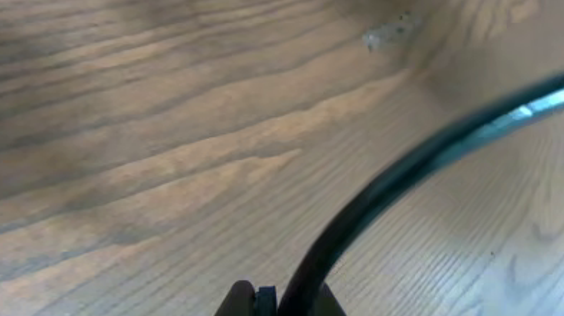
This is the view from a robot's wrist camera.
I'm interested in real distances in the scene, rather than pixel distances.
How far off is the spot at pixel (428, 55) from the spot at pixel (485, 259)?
roughly 17.5 cm
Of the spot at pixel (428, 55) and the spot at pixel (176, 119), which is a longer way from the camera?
The spot at pixel (428, 55) is the farther one.
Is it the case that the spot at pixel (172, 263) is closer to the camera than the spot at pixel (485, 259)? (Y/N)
Y
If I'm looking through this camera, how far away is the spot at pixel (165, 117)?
It's about 22.1 cm away.
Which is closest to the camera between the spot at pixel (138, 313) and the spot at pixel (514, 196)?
Should be the spot at pixel (138, 313).
